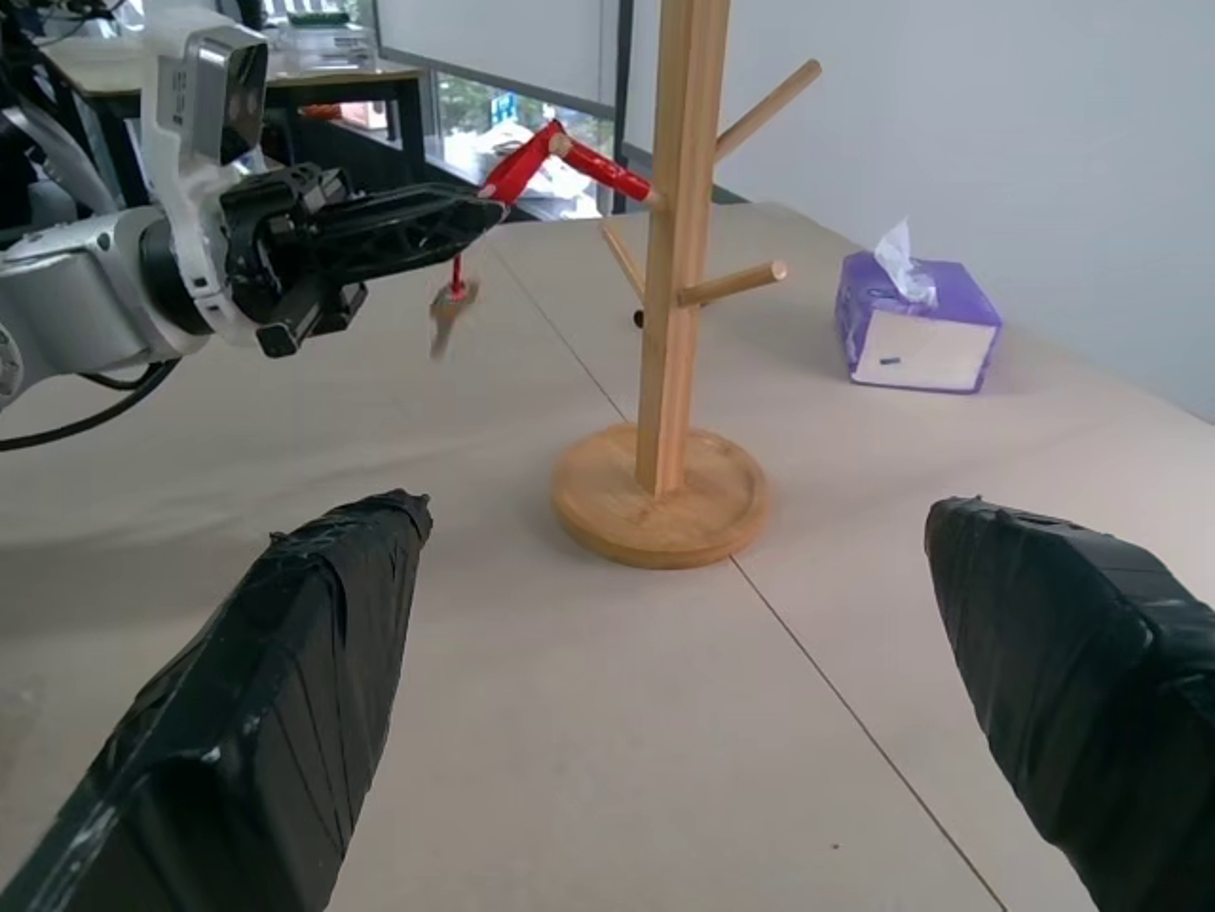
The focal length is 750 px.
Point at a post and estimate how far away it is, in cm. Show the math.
Pixel: (665, 331)
Edges: (650, 246), (705, 249)
Span in pixels = sqrt((705 - 650)^2 + (249 - 246)^2) = 55 px
True span: about 2.5 cm
Distance = focal length * true span / span in pixels = 750 * 2.5 / 55 = 34.1 cm
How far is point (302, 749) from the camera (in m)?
0.064
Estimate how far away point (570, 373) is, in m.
0.555
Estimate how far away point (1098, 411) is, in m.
0.525
